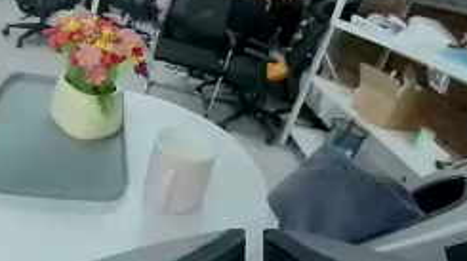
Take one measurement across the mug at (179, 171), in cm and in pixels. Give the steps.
Real span ≈ 7.6 cm
Edge pixels: (149, 164), (208, 179)
Apparent span = √((208 - 149)² + (179 - 164)²) = 61 px
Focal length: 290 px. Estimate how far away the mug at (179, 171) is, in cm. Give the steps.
Distance = focal length · real span / apparent span = 290 · 7.6 / 61 = 36.1 cm
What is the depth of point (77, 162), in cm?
35.9
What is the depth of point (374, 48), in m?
2.21
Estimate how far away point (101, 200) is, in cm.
32.0
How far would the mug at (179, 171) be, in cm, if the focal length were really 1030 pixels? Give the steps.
Distance = focal length · real span / apparent span = 1030 · 7.6 / 61 = 128.3 cm
